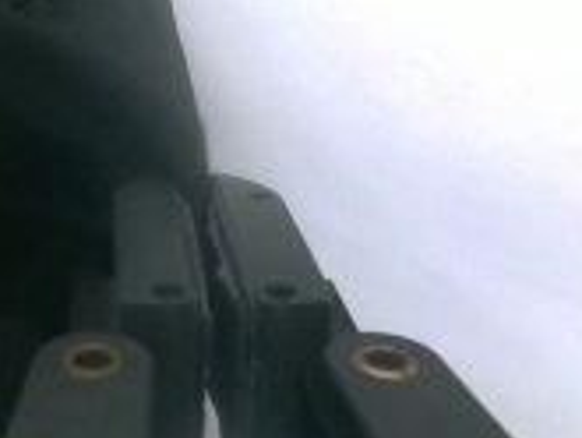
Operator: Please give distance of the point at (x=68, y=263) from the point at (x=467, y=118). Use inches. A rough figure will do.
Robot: Roughly 4 in.
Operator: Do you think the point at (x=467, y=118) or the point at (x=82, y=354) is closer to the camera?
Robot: The point at (x=82, y=354).
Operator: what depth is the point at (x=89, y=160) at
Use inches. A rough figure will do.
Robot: Roughly 5 in.
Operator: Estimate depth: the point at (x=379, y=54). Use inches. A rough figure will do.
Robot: Roughly 8 in.
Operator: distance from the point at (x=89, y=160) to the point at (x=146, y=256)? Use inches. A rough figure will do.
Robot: Roughly 2 in.
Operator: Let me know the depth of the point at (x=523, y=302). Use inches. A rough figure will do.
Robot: Roughly 7 in.
